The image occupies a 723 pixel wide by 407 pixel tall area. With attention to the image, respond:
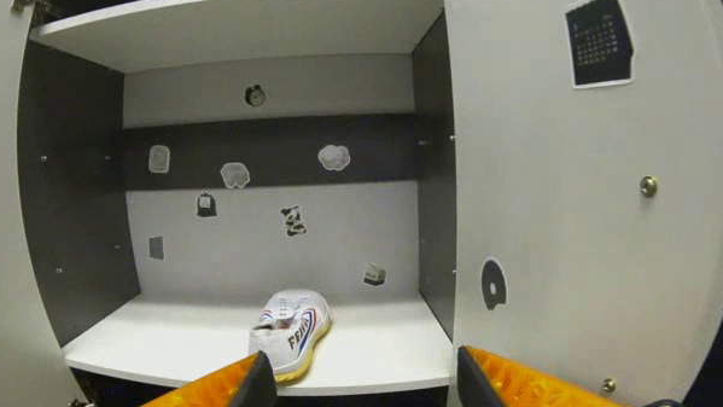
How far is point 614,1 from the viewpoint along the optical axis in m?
0.110

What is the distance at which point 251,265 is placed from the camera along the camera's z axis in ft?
1.975

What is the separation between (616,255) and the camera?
5.20 inches

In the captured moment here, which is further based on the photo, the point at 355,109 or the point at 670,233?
the point at 355,109

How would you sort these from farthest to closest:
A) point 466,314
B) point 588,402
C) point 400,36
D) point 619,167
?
point 400,36 → point 466,314 → point 619,167 → point 588,402

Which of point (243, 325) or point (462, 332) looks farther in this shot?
point (243, 325)

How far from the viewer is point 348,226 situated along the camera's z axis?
1.980 feet

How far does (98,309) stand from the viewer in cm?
45.7

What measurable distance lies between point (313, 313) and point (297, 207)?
0.671 feet

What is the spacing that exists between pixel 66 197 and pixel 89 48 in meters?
0.233

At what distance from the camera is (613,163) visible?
5.20 inches

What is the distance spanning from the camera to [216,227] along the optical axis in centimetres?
58.9

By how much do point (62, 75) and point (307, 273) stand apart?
1.662ft

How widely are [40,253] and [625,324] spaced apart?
0.543m

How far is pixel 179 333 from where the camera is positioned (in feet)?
1.490

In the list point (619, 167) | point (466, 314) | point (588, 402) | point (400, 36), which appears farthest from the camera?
point (400, 36)

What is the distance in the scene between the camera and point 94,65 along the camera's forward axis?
0.452m

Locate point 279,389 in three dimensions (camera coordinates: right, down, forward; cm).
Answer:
(-8.5, 22.4, 35.7)

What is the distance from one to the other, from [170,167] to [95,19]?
30.8 centimetres

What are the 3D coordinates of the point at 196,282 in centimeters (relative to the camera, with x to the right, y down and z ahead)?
(-27.8, 15.5, 59.9)

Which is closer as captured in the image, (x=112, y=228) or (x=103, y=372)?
(x=103, y=372)

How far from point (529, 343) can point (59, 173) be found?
1.798ft

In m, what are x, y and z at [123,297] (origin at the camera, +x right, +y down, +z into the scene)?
(-0.391, 0.185, 0.536)
